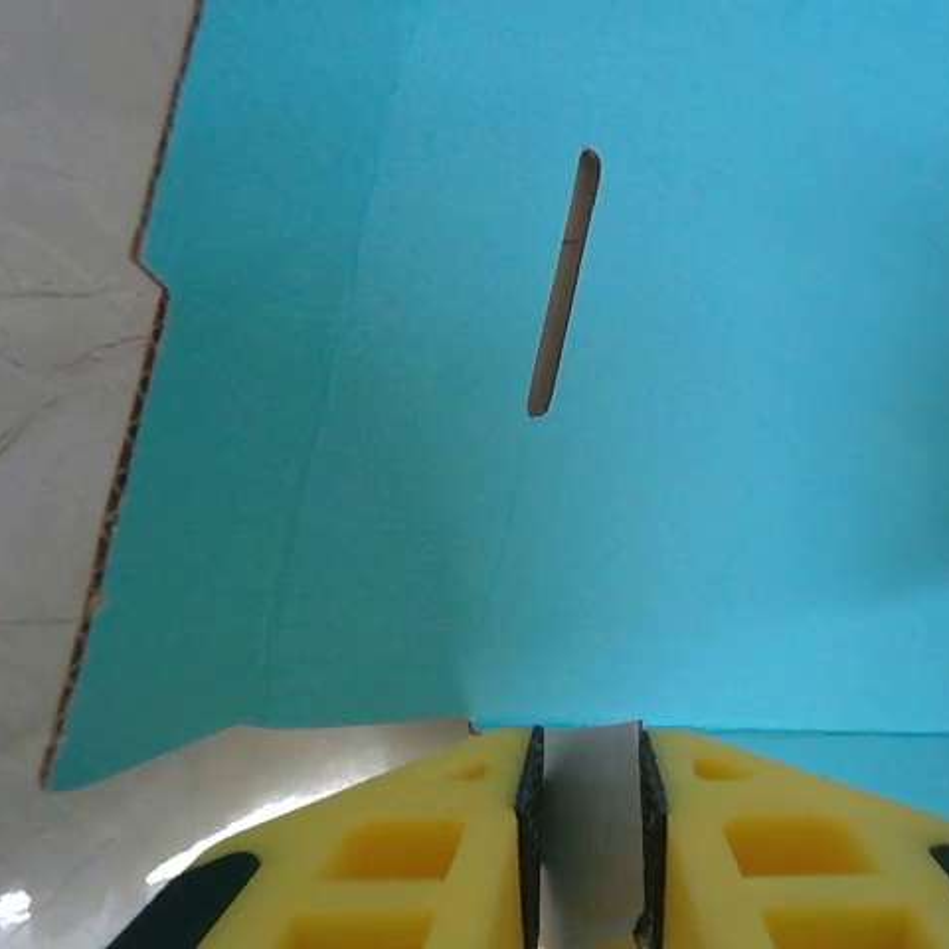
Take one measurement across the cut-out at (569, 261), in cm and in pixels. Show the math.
Actual size ≈ 4.1 cm
Edge pixels: (536, 415), (593, 150)
Size in the image = sqrt((593 - 536)^2 + (415 - 150)^2) = 271 px
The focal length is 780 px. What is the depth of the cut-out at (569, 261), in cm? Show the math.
Depth = focal length * actual size / size in the image = 780 * 4.1 / 271 = 11.8 cm
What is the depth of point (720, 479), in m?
0.14
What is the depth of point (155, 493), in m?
0.09
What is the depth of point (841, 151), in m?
0.14
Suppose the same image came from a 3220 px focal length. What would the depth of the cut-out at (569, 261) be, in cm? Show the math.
Depth = focal length * actual size / size in the image = 3220 * 4.1 / 271 = 48.7 cm
